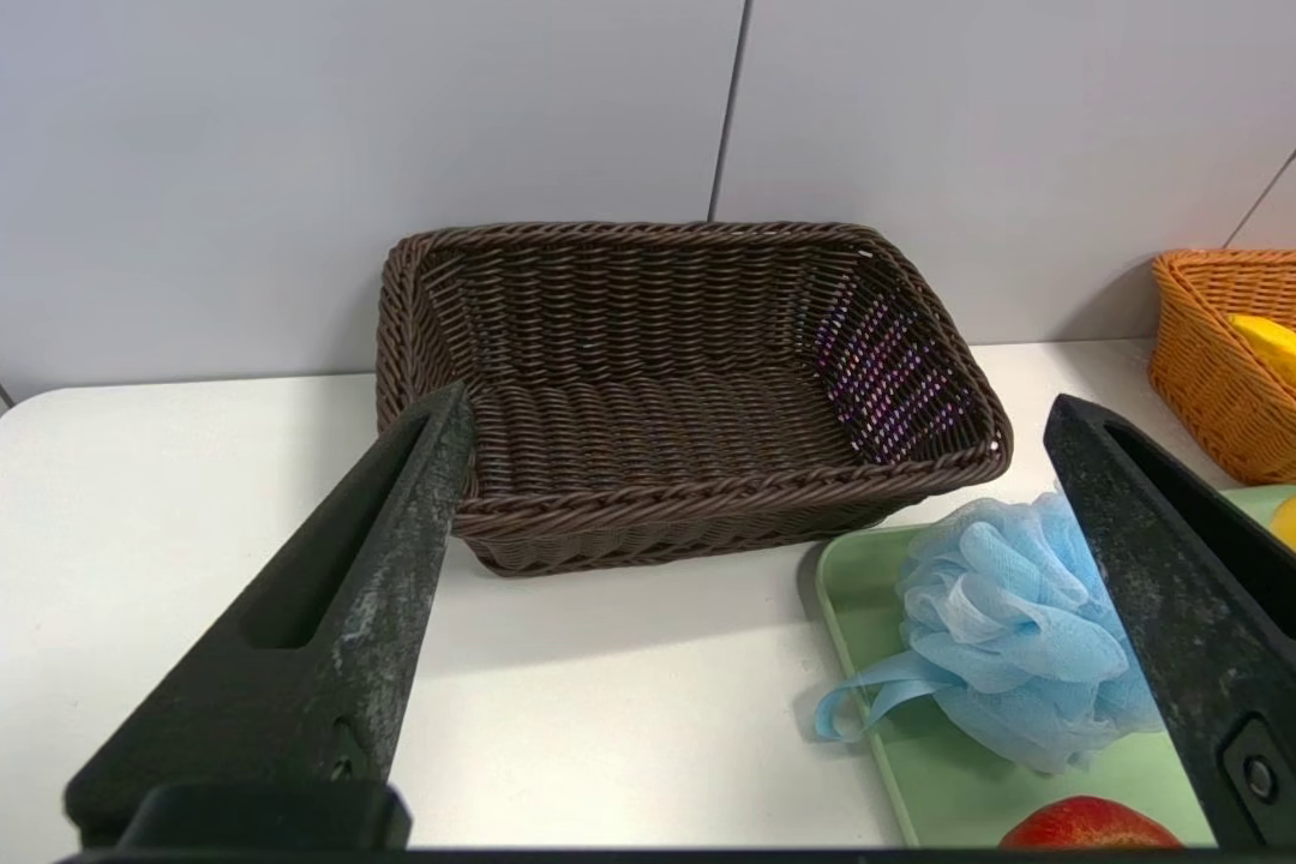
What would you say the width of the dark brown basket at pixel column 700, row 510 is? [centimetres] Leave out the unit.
18.9
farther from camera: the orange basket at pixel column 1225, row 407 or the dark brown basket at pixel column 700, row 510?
orange basket
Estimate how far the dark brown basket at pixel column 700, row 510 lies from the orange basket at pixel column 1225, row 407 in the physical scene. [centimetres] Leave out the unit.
40.0
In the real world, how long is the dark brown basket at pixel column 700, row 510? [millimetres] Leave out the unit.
296
